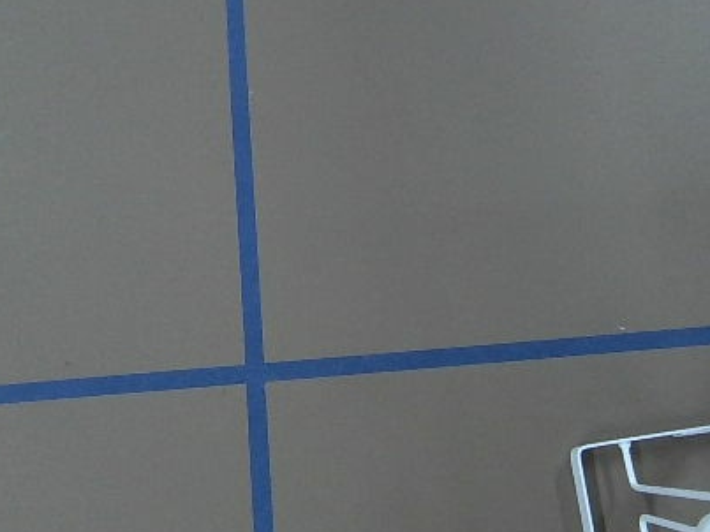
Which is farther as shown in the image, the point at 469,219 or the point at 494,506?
the point at 469,219

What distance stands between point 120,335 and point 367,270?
137mm

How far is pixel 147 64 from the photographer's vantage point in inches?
18.83

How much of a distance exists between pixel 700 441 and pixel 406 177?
212 mm

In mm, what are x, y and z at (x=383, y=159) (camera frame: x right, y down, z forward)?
(16, -60, 463)

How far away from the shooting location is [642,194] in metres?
0.457

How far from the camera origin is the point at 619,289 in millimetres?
444

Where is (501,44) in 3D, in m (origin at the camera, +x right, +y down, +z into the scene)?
(0.085, -0.129, 0.480)

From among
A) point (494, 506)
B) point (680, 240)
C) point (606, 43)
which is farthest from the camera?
point (606, 43)

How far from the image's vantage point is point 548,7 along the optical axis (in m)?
0.486

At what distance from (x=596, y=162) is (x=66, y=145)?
0.299 meters

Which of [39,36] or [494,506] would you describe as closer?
[494,506]

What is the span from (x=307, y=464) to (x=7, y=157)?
0.784 ft

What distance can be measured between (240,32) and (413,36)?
0.101 m

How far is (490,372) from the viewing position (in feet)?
1.420

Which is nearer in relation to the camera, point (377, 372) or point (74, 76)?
point (377, 372)

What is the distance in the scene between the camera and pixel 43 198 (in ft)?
1.504

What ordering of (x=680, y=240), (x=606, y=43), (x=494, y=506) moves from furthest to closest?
(x=606, y=43), (x=680, y=240), (x=494, y=506)

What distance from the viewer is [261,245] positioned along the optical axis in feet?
1.481

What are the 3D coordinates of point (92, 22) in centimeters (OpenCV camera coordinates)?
(-15.3, -14.2, 48.5)

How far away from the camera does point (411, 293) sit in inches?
17.48

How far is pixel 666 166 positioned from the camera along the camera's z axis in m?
0.461

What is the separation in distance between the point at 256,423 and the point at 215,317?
6.1 cm
